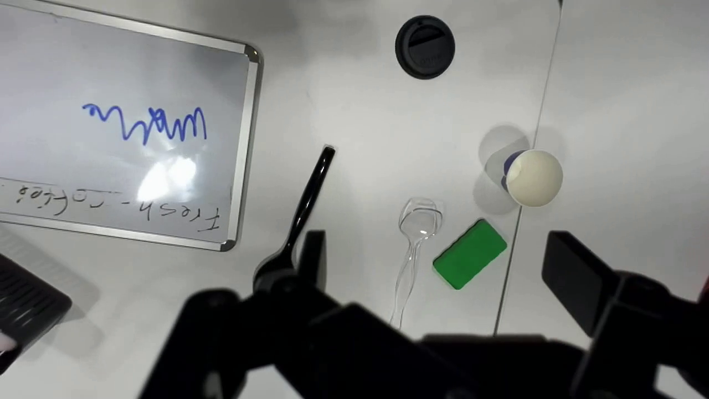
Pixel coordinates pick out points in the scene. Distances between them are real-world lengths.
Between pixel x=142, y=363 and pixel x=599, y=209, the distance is 71.8 centimetres.
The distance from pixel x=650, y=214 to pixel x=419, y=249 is 36.2 centimetres.
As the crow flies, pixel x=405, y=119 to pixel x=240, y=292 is 33.7 centimetres.
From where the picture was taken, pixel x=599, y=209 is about 61.4 centimetres away.
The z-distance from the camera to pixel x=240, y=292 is 58.5 centimetres.
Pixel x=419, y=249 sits 60.4 centimetres from the camera.
